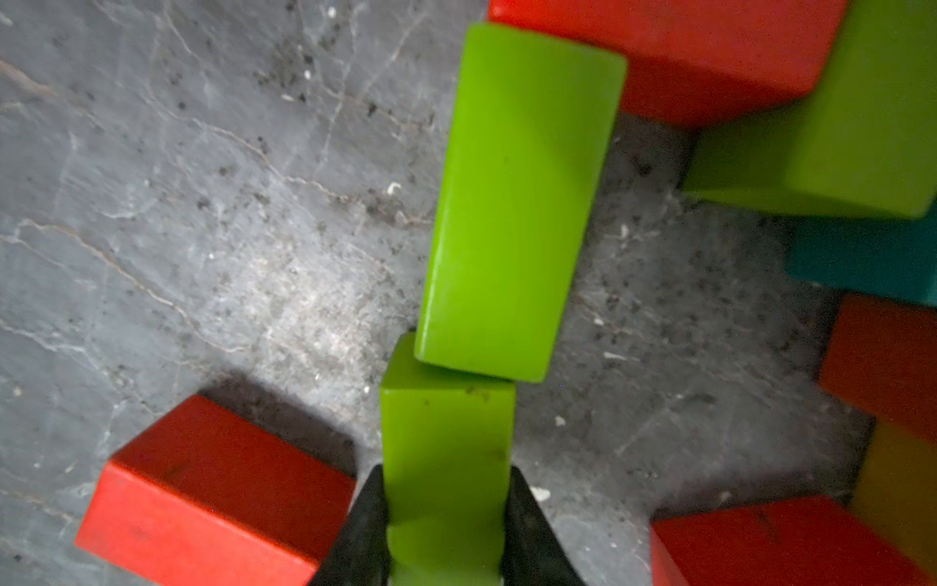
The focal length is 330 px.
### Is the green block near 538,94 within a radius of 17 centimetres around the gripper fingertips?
Yep.

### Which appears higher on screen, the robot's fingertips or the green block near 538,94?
The green block near 538,94.

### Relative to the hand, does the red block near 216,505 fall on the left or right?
left

